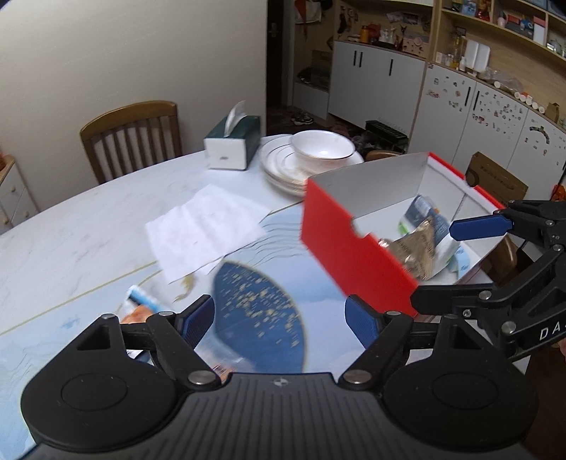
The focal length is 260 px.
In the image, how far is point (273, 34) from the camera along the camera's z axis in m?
2.39

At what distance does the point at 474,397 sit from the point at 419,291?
0.10 metres

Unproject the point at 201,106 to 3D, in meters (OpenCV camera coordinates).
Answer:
(-0.379, -0.622, 1.130)

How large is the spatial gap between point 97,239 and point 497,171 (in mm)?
1960

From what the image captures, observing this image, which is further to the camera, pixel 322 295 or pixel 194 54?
pixel 194 54

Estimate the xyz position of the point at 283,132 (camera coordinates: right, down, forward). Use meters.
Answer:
(0.033, -1.051, 2.549)

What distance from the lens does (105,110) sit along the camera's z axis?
0.86 m

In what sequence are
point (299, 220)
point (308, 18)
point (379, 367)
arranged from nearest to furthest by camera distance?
point (379, 367)
point (299, 220)
point (308, 18)

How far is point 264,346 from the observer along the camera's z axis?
28.4 centimetres

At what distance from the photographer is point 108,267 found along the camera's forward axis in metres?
0.35

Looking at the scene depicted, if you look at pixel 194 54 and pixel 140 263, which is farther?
pixel 194 54

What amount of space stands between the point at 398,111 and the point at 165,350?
7.532ft

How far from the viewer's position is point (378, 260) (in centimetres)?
25.3

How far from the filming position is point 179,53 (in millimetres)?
896

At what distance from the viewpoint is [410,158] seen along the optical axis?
41.3cm

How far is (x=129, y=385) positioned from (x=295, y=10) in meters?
3.29

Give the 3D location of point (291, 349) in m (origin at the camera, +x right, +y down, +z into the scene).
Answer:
(0.013, 0.128, 0.281)

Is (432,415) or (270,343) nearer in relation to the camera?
(432,415)

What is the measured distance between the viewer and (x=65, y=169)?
0.89m

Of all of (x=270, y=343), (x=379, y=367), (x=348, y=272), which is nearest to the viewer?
(x=379, y=367)

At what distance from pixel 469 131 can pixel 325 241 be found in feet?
5.89

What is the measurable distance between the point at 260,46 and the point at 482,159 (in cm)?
150.7

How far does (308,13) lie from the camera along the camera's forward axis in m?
2.13
